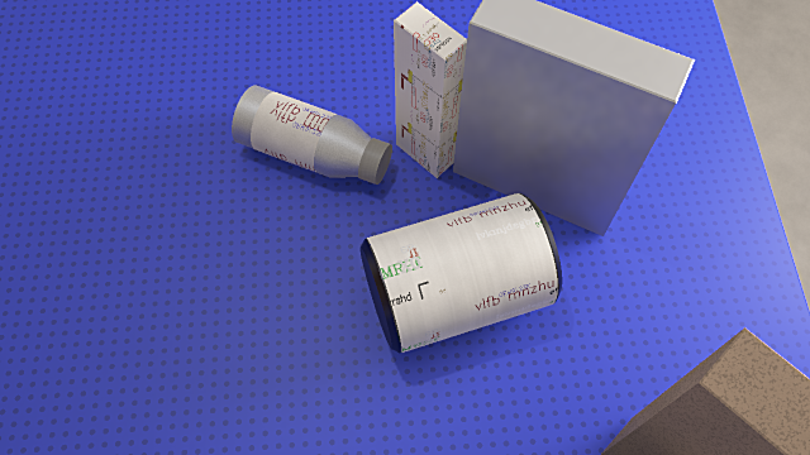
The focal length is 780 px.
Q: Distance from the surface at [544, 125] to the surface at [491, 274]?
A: 95 millimetres
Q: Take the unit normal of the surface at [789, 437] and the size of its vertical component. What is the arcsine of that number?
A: 90°
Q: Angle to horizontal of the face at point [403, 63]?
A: 90°
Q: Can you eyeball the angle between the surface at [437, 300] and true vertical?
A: 51°
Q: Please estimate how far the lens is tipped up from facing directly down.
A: 26°
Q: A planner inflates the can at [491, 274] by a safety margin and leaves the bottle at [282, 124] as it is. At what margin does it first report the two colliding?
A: 51 millimetres
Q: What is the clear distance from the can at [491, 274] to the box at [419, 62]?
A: 50 millimetres
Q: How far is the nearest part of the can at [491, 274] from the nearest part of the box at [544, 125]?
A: 21 millimetres
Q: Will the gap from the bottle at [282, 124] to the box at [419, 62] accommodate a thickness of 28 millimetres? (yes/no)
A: no
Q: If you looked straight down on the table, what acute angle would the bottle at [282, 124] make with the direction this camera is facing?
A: 67°
